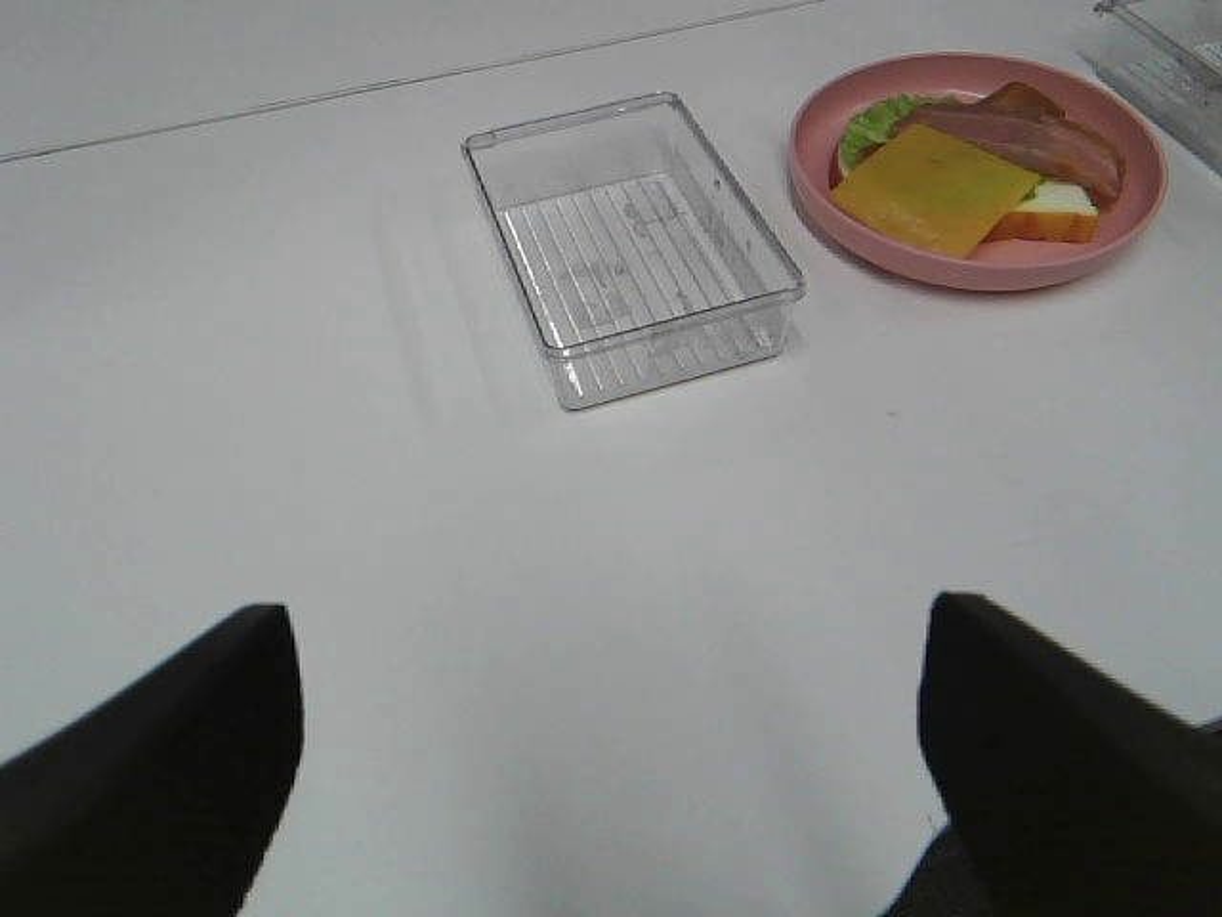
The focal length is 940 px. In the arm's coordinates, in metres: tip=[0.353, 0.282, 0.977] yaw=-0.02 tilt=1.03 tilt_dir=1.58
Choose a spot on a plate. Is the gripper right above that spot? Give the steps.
Plate: pixel (999, 266)
Where the gripper would land: below the picture
Gap right in the picture ≈ 0.198 m
Gap up in the picture ≈ 0.318 m
Picture right, in the arm's axes = (cos(yaw), sin(yaw)) = (cos(-0.02), sin(-0.02)) = (1.000, -0.020)
Picture up, in the arm's axes = (-sin(yaw), cos(yaw)) = (0.020, 1.000)
Move = gap right · picture right + gap up · picture up = 0.198 · (1.000, -0.020) + 0.318 · (0.020, 1.000) = (0.204, 0.314) m
Target = tip + move = (0.353, 0.282) + (0.204, 0.314) = (0.557, 0.596) m
Distance to move = √(0.204² + 0.314²) = 0.374 m
Lined up (within 0.02 m)? 0.374 ≥ 0.02, so no
